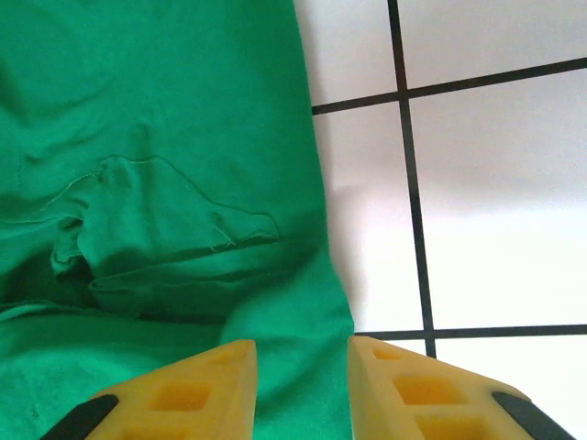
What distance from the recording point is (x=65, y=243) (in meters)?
0.186

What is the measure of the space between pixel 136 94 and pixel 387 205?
13.3 cm

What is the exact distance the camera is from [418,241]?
0.493 ft

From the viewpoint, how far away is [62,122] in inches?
7.22

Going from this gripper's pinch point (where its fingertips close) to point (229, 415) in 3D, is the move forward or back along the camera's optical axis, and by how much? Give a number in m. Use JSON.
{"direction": "back", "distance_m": 0.031}

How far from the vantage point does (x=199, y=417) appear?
5.8 centimetres

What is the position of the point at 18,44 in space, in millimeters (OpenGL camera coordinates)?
(-144, 95, -189)

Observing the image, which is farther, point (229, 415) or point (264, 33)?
point (264, 33)

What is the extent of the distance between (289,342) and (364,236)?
5.5 centimetres

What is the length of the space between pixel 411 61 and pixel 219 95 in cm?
8.6

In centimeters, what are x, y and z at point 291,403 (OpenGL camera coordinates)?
(-0.1, -7.8, -15.6)

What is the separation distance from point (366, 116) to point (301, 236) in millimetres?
60

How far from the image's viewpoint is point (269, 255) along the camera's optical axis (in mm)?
167

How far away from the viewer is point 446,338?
0.485 ft

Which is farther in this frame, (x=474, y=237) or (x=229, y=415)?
(x=474, y=237)

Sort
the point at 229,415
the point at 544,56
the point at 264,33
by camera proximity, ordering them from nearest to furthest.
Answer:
the point at 229,415
the point at 544,56
the point at 264,33

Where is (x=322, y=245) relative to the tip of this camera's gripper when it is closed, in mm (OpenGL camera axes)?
(11, 25, -68)

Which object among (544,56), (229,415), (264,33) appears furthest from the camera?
(264,33)

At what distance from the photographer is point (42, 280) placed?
192 mm

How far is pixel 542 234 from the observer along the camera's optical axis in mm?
139

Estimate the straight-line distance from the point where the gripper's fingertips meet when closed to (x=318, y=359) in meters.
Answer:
0.067

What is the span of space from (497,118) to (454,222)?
4.4 centimetres

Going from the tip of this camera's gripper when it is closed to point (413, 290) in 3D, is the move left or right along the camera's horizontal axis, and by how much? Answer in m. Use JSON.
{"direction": "right", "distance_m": 0.048}

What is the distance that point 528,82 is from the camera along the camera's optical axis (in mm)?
140

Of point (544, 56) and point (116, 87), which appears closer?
point (544, 56)

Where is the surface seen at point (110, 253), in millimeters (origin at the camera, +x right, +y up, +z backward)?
(-90, -15, -178)

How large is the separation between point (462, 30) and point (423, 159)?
2.11 inches
